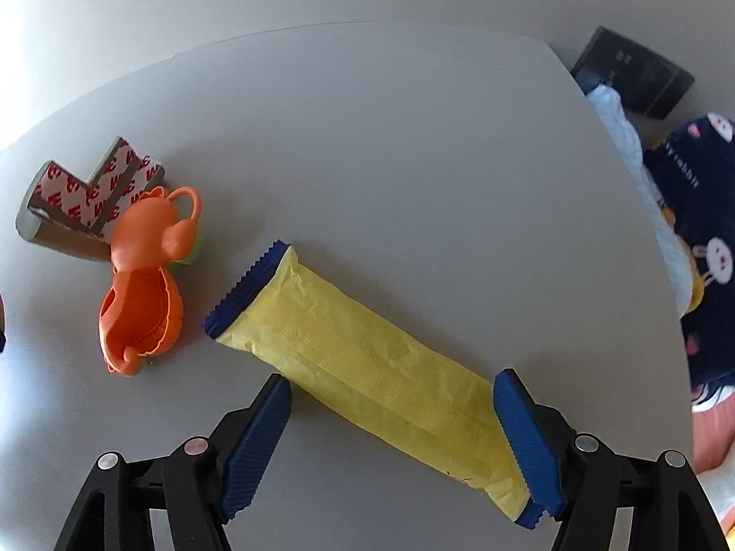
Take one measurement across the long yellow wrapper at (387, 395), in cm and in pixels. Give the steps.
Physical size ≈ 3.7 cm
Edge pixels: (366, 430), (419, 343)
Apparent size = √((419 - 366)² + (430 - 343)²) = 102 px
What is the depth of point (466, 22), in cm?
19.4
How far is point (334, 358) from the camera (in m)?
0.11
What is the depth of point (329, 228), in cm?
13.9
